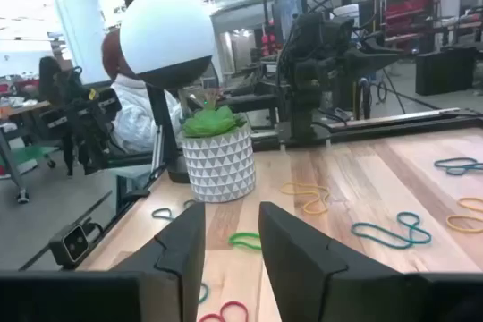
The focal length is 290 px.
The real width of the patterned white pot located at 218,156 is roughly 12 centimeters.
